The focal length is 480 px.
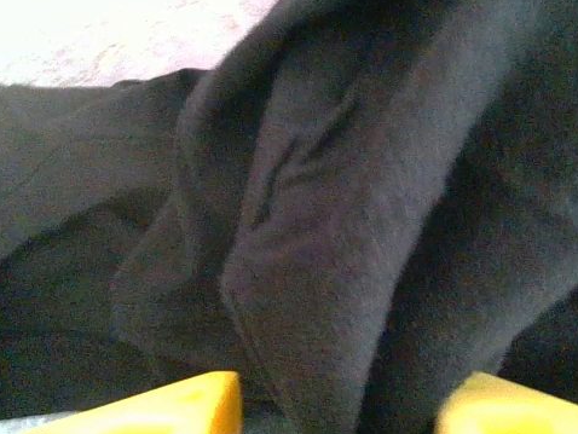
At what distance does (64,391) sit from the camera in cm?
17.9

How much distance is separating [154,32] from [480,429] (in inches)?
9.80

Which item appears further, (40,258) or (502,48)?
(40,258)

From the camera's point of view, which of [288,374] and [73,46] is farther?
[73,46]

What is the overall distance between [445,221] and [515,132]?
16 mm

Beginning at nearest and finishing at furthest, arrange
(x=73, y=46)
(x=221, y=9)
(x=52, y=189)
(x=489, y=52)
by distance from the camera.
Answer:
(x=489, y=52), (x=52, y=189), (x=73, y=46), (x=221, y=9)

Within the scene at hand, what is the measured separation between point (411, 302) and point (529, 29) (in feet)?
0.136

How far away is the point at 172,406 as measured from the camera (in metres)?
0.074

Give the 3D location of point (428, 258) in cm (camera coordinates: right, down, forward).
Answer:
(2.1, 0.6, 7.0)

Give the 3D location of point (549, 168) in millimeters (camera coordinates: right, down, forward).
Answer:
(34, -6, 60)

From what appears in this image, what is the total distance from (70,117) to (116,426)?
0.155 m

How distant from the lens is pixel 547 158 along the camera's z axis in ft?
0.199

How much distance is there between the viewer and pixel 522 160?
6.2 centimetres

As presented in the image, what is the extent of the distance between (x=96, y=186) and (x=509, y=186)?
16.1cm

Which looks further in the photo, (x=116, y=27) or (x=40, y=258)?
(x=116, y=27)

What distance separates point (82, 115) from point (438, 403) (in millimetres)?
176

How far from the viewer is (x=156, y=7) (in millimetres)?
259

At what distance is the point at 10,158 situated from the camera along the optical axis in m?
0.185

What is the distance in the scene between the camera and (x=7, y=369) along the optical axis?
0.592ft

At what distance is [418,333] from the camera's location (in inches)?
2.76

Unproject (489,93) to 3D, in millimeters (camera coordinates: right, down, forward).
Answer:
(27, -17, 62)

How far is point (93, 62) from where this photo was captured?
0.236 meters

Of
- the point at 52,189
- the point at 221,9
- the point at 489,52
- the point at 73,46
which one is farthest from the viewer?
the point at 221,9
